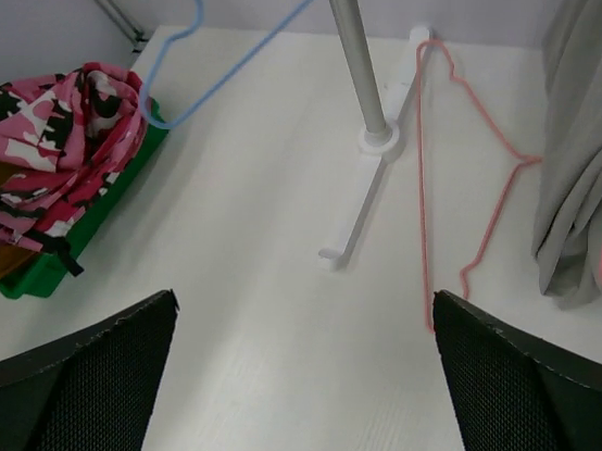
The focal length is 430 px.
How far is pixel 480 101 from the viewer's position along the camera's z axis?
0.543 metres

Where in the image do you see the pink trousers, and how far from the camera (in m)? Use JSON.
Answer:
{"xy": [62, 129], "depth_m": 0.642}

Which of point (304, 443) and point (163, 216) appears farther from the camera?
point (163, 216)

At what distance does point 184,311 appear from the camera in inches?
22.46

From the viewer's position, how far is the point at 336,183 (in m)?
0.569

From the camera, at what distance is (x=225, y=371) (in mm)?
512

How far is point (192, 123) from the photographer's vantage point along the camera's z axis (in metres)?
0.722

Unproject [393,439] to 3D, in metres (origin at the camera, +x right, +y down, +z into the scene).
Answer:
(0.093, 0.215, 0.416)

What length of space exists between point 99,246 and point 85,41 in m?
0.450

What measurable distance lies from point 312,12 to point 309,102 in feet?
0.482

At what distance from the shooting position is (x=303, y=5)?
63.5cm

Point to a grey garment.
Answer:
[589, 140]

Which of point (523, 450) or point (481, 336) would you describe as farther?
point (481, 336)

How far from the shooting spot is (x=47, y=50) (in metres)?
0.810

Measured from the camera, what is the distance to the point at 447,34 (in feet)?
1.943

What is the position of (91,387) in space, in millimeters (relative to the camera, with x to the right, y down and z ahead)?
(-46, 36, 92)

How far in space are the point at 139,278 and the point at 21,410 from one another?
58.6 cm

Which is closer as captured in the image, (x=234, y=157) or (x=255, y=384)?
(x=255, y=384)

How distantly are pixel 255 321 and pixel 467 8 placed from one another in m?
0.478
